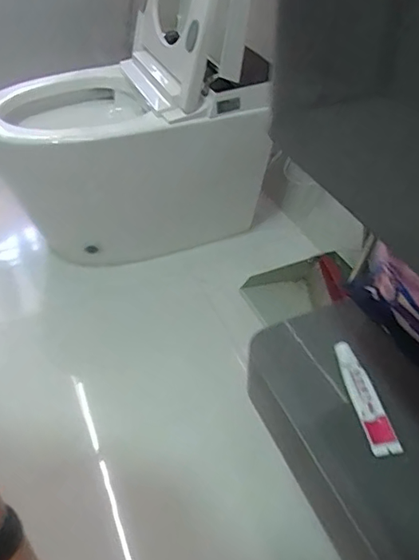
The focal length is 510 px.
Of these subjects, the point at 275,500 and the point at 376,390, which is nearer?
the point at 376,390

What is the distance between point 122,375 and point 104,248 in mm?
329

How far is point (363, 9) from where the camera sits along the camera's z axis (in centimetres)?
26.4

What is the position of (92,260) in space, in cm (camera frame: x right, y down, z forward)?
(-29.3, -5.1, 128.2)

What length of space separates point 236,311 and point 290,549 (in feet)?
1.561

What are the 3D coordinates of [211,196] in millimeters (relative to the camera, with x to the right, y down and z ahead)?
(4, -206, 1244)

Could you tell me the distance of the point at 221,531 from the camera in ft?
3.687

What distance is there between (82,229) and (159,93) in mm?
381

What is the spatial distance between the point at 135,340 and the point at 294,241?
47.8 centimetres

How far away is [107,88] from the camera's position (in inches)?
49.13

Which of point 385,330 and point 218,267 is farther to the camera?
point 218,267

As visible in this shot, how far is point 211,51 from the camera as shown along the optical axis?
1022 millimetres

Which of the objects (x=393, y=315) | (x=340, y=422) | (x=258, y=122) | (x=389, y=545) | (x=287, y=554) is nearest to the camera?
(x=389, y=545)

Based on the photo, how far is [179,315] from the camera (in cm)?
124.9

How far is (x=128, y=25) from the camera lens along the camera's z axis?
5.933ft

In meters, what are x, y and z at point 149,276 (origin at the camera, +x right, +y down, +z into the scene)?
(-0.148, -0.011, 1.269)

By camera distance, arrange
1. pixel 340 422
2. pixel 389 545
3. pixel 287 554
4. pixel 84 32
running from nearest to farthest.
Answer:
pixel 389 545
pixel 340 422
pixel 287 554
pixel 84 32

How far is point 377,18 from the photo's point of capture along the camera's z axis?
25.7 cm

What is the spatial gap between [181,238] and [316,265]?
1.111ft

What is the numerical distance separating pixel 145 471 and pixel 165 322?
1.151ft

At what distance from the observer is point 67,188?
1.207 m

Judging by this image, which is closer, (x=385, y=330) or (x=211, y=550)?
(x=385, y=330)

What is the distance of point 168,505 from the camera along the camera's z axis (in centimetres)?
120.7
